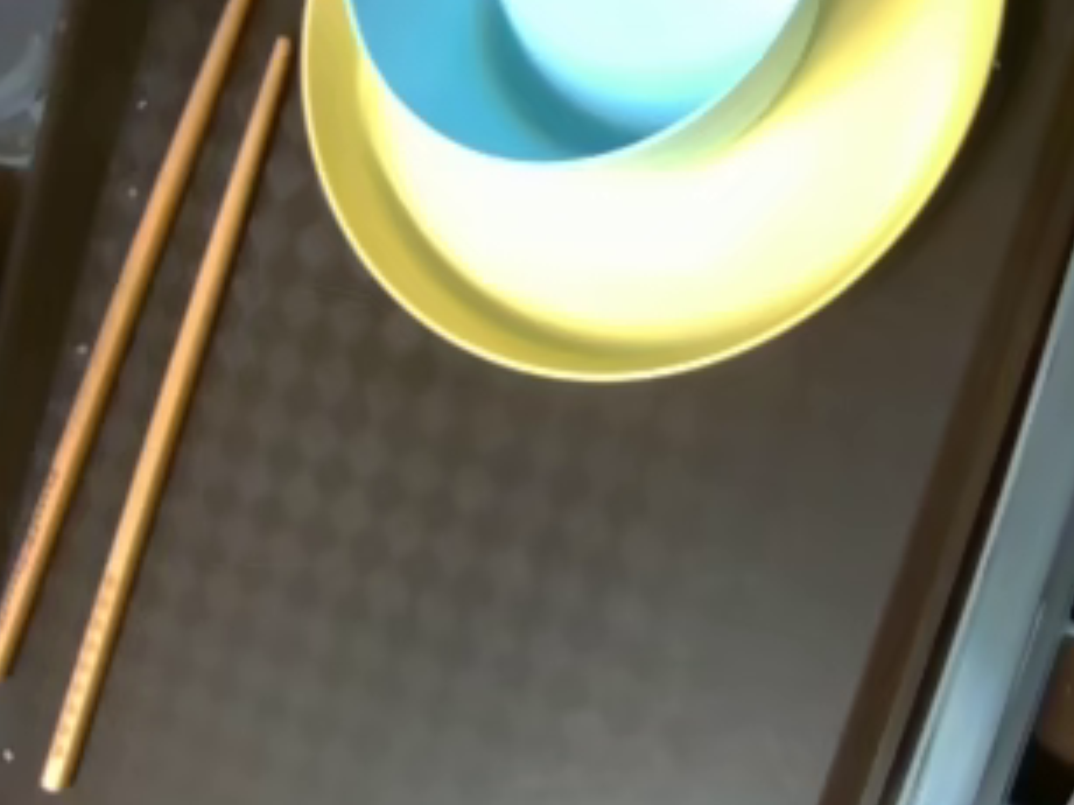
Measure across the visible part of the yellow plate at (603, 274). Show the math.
Physical size ≈ 16.6 cm
Edges: (320, 164), (946, 164)
Apparent size = 946 - 320 = 626 px
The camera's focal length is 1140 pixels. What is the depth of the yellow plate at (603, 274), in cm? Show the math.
Depth = focal length × physical size / apparent size = 1140 × 16.6 / 626 = 30.2 cm
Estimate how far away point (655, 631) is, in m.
0.301
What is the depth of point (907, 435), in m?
0.281
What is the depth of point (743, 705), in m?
0.294
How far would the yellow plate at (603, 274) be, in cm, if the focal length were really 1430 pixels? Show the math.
Depth = focal length × physical size / apparent size = 1430 × 16.6 / 626 = 37.9 cm
